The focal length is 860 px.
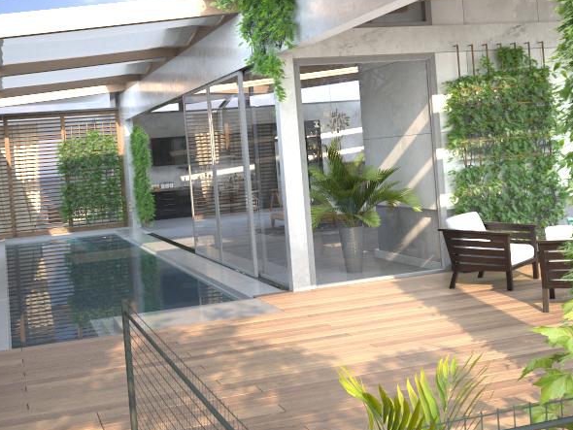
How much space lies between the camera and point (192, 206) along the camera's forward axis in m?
14.7

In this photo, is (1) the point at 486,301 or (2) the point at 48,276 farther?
(2) the point at 48,276

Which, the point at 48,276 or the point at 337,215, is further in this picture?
the point at 48,276

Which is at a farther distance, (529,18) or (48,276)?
(48,276)

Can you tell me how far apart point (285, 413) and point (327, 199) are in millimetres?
4882

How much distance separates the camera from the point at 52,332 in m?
9.04

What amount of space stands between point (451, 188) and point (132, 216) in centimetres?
1277

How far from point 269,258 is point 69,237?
1151 centimetres

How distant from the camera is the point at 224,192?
12.5 meters

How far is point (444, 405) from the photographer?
2.38 meters

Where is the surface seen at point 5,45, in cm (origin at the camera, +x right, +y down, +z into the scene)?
(-405, -245, 1228)

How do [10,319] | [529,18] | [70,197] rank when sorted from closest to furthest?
[10,319], [529,18], [70,197]

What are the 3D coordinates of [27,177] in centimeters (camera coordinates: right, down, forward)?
(-674, -99, 2238)

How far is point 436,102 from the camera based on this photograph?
10341mm

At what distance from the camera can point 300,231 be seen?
9856 millimetres

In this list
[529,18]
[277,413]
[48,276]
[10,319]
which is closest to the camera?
[277,413]

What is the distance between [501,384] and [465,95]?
5382 millimetres

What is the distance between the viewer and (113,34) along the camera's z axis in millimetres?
11604

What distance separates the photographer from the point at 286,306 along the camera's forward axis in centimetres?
898

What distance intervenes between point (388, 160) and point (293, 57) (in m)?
1.68

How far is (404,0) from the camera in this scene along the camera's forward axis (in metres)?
6.69

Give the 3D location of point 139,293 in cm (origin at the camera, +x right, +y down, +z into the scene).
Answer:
(-191, 102, 1123)

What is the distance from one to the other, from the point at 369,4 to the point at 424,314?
288cm
